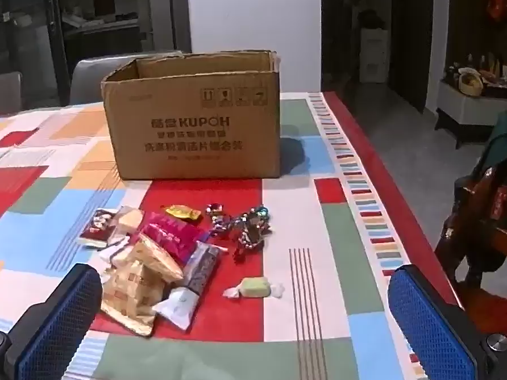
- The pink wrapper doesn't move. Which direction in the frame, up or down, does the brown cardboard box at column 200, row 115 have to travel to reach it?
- down
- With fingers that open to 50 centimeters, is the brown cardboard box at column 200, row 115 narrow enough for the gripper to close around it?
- yes
